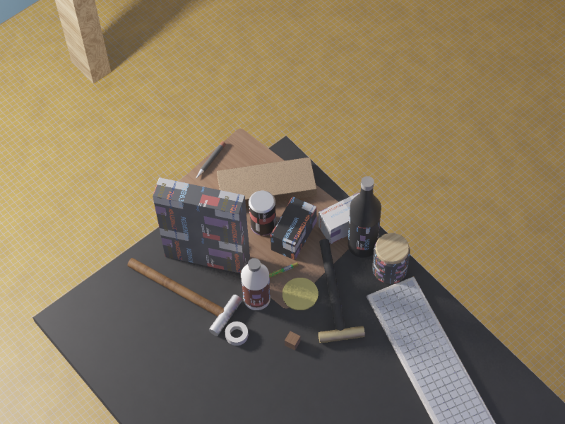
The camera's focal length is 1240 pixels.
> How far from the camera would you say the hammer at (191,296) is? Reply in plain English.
About 10.0ft.
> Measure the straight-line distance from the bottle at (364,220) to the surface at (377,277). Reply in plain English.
roughly 0.6ft
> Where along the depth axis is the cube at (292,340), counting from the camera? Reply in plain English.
About 9.8ft.
